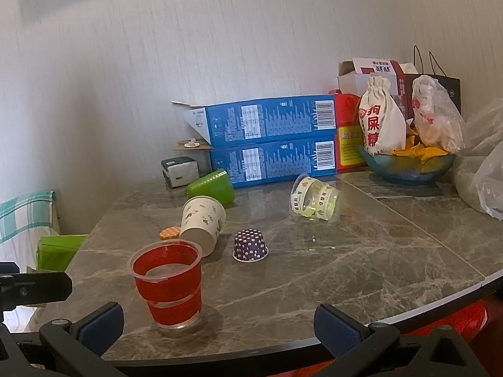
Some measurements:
estimated width of the purple dotted baking cup	0.04 metres
camera depth of the purple dotted baking cup	0.39 metres
